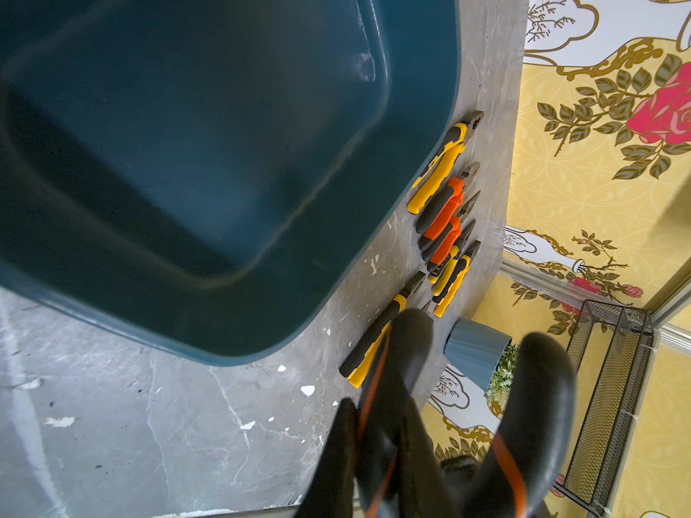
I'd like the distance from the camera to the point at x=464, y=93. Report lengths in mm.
352 mm or so.
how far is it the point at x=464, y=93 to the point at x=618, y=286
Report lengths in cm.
Close to 72.2 cm.
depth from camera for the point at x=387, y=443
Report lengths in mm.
Maybe 74 mm.
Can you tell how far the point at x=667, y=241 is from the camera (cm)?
That's 54.6 cm.
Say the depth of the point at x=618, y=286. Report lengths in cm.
Roughly 70.6 cm from the viewpoint.
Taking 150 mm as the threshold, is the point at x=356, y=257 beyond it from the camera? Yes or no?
yes
